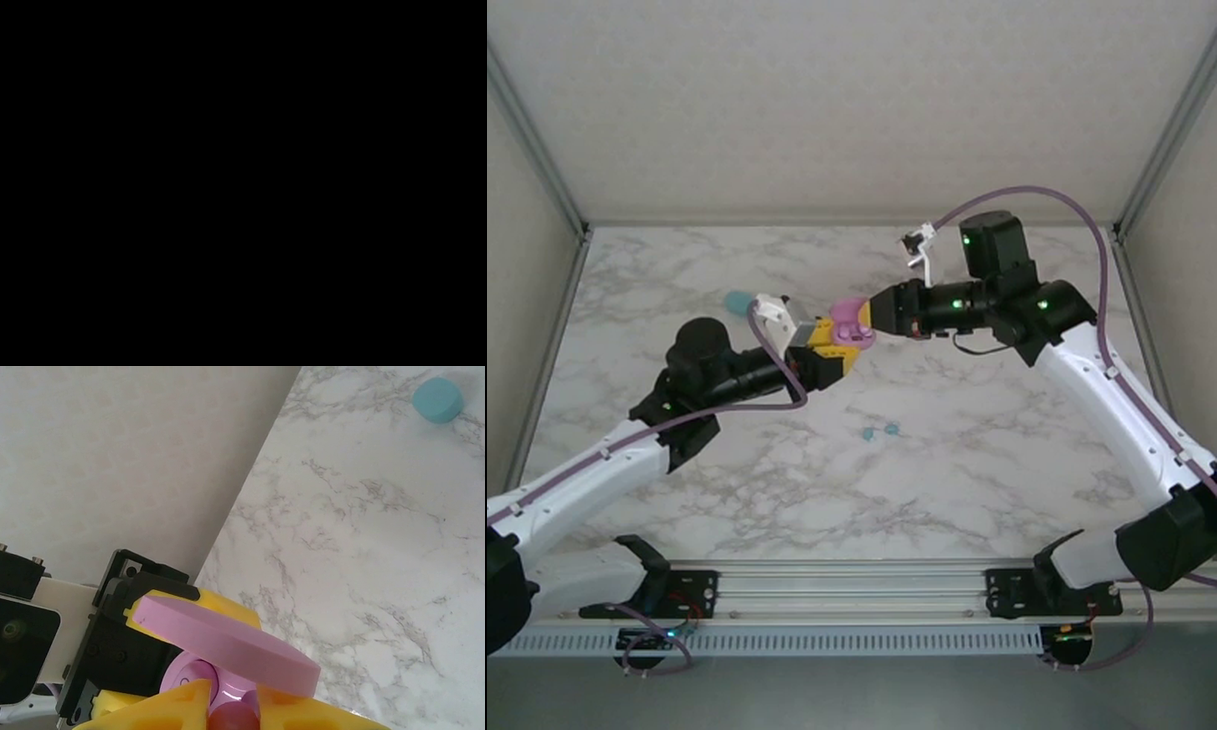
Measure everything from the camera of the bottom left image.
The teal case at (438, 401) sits 17.5 inches from the gripper's fingertips.
